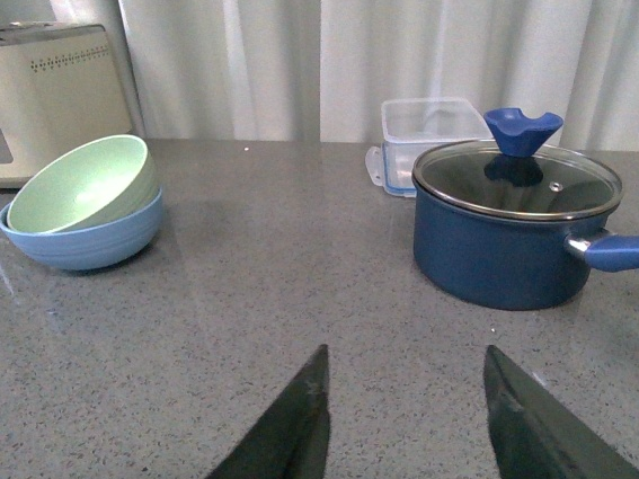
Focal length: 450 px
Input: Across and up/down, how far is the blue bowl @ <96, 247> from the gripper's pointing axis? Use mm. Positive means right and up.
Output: (-229, -110)
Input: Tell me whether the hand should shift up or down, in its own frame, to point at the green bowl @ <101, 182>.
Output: down
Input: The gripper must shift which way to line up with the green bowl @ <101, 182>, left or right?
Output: left
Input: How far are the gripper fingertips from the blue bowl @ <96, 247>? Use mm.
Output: 355
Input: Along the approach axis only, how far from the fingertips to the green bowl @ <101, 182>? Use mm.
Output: 348
